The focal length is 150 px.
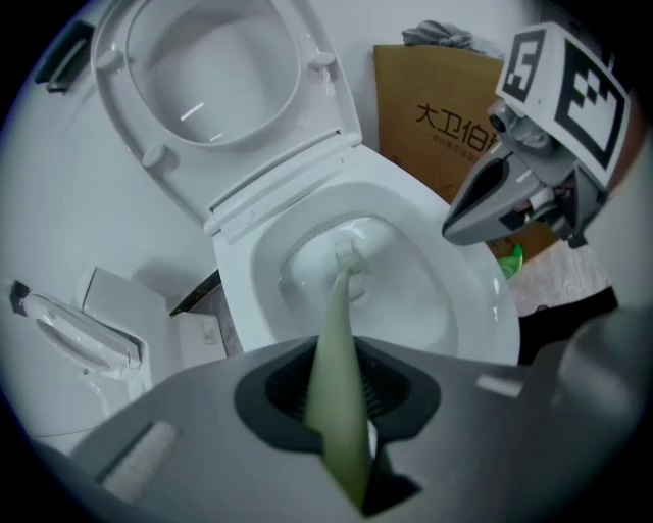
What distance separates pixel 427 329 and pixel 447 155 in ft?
1.805

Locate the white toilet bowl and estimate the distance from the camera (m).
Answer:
[418,305], 0.276 m

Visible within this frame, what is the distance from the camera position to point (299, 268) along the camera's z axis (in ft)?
1.181

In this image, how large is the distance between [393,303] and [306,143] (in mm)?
389

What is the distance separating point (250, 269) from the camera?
22.2 centimetres

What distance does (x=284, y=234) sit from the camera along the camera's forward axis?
280 mm

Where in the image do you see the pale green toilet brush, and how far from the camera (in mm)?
(338, 336), 91 mm

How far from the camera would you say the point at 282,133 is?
0.704ft

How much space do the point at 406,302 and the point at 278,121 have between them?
41.9cm

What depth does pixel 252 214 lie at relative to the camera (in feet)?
0.815

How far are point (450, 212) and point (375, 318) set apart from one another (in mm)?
299

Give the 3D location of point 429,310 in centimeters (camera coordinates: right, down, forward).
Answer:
(18.8, 9.3, 25.4)

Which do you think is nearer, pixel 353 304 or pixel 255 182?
pixel 255 182

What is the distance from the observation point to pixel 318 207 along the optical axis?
0.284m

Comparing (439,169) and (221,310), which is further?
(221,310)

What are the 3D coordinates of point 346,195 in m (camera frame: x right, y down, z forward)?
(0.032, -0.122, 0.274)

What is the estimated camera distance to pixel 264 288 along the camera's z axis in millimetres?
230

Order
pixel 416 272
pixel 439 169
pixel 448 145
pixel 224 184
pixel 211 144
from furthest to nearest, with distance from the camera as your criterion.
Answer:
1. pixel 439 169
2. pixel 448 145
3. pixel 416 272
4. pixel 224 184
5. pixel 211 144

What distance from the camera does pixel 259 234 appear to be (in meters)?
0.246
